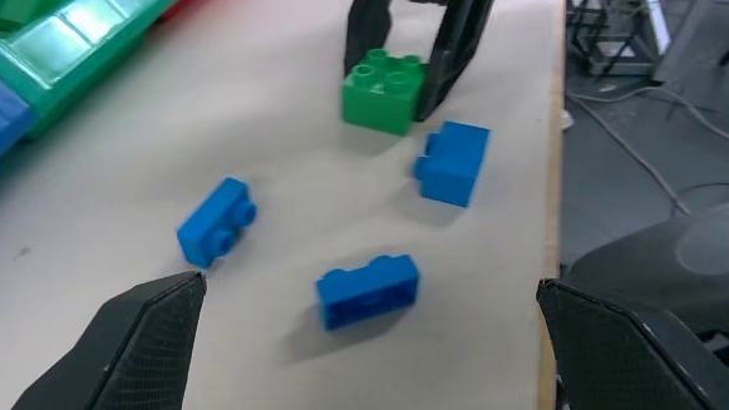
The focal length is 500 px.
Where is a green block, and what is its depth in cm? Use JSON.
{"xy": [384, 85], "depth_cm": 21.5}
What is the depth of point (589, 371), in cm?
8.3
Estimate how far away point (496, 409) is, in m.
0.141
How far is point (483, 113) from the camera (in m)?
0.232
